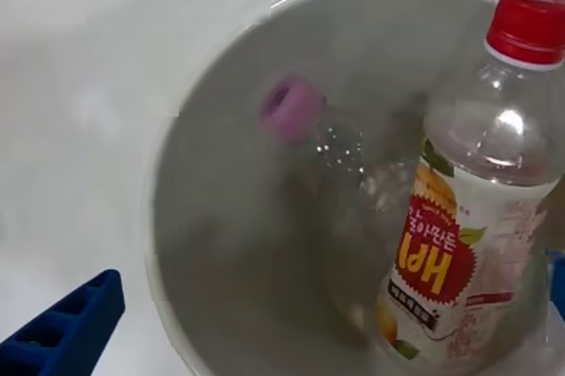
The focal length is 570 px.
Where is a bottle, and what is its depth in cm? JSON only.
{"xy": [470, 236], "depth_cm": 25.1}
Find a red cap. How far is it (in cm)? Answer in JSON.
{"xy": [534, 25], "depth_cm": 22.0}
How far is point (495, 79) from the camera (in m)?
0.237
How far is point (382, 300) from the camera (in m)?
0.309
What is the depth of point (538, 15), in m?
0.219
